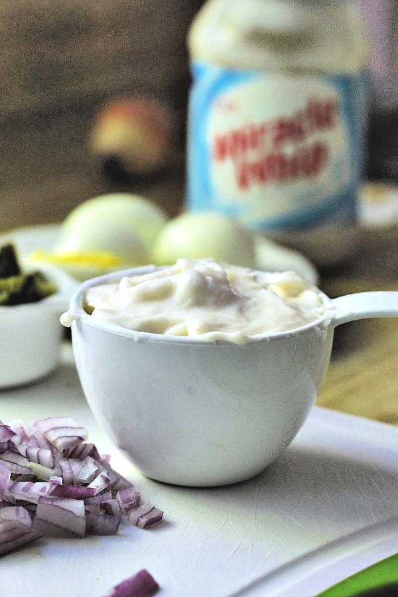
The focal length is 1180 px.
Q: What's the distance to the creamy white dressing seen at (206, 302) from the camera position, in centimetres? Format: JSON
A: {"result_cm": 34.2}
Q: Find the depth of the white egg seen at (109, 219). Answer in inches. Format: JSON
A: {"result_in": 19.9}
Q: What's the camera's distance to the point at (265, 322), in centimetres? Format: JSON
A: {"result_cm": 33.6}
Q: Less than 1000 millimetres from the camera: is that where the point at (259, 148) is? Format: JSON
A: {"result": true}
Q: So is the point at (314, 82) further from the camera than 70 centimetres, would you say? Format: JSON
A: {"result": false}
